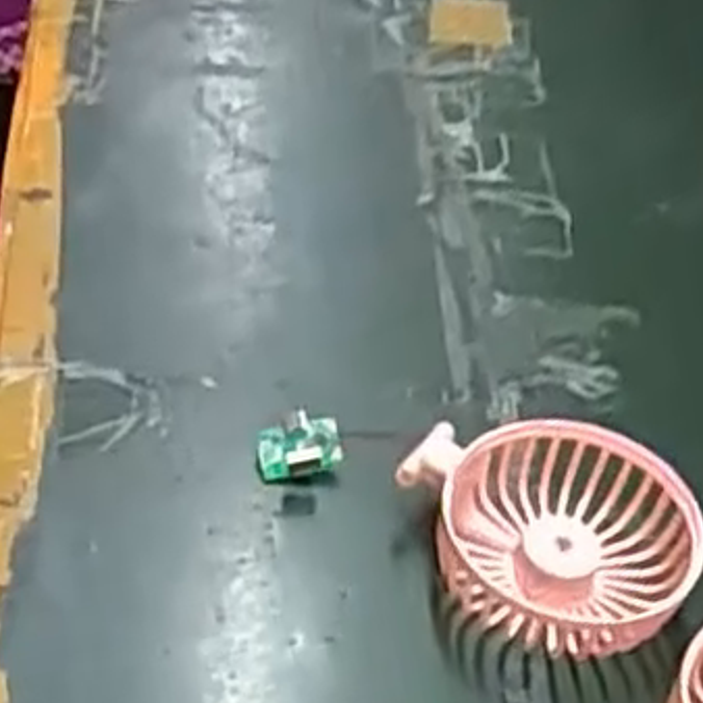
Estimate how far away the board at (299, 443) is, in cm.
51.7
